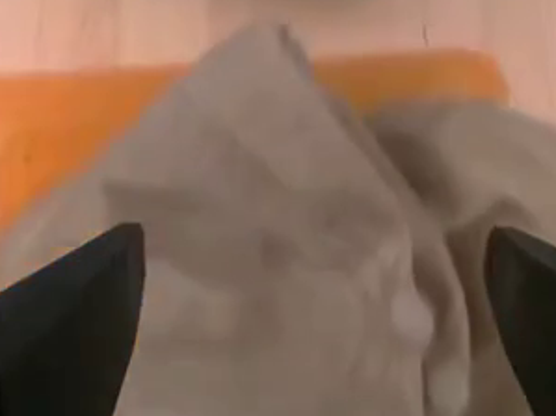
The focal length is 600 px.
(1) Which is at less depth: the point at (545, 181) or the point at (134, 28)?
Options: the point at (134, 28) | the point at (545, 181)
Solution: the point at (545, 181)
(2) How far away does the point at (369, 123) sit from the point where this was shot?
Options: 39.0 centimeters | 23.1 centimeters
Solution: 23.1 centimeters
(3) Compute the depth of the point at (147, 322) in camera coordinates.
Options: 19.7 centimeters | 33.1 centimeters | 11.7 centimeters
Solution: 19.7 centimeters
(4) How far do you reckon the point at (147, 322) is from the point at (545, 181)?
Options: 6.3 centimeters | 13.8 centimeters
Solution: 13.8 centimeters
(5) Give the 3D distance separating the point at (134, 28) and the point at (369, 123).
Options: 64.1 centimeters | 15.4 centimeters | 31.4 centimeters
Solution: 15.4 centimeters
